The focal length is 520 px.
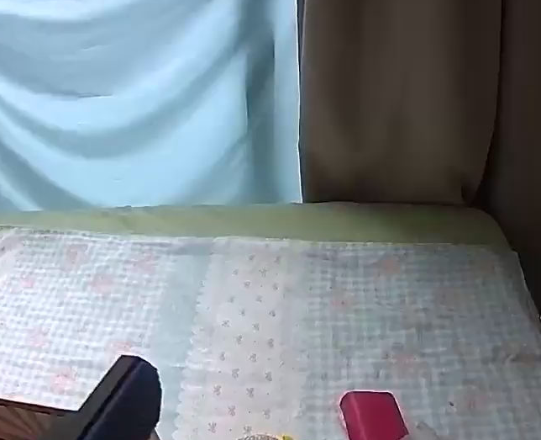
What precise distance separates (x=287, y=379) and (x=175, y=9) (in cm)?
81.4

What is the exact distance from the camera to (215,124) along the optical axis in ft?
4.03

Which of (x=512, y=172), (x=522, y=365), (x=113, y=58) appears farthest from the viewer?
(x=113, y=58)

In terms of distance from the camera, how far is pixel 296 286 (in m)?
0.86

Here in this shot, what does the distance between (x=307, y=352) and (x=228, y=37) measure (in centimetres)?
71.5

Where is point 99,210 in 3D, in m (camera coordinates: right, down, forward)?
(-0.385, -0.020, 1.111)

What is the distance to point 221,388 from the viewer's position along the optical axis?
2.320ft

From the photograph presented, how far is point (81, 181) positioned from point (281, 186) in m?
0.55

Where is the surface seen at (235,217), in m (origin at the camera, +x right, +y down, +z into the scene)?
(-0.070, -0.005, 1.031)

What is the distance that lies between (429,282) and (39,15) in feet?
3.49

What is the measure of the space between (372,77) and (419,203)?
28.9 cm

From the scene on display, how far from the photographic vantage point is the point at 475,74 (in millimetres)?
833

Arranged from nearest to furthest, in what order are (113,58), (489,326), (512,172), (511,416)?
(511,416) < (489,326) < (512,172) < (113,58)

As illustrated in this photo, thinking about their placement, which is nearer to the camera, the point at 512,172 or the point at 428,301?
the point at 428,301

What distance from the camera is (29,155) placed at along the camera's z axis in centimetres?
131.8

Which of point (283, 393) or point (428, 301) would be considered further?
point (428, 301)

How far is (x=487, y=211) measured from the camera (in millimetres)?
1006

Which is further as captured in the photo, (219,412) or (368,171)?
(368,171)

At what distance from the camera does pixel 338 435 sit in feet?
2.06

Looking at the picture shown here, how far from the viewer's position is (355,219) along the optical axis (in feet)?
3.27

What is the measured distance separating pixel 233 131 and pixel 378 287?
0.58m

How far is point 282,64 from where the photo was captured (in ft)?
3.70

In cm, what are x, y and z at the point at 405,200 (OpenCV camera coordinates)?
(27.5, -4.0, 103.2)
